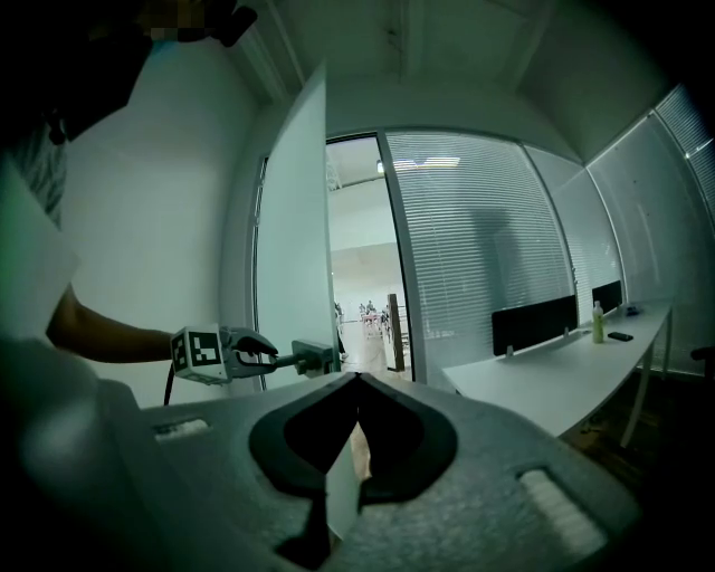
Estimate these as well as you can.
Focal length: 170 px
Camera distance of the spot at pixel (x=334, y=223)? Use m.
Roughly 2.772 m.
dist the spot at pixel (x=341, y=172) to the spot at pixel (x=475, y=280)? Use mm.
Roughly 2585 mm.
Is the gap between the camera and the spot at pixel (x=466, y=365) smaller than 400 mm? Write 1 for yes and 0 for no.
0
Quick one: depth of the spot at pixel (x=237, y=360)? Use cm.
Roughly 25.6 cm.
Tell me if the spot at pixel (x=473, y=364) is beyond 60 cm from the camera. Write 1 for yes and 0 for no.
1
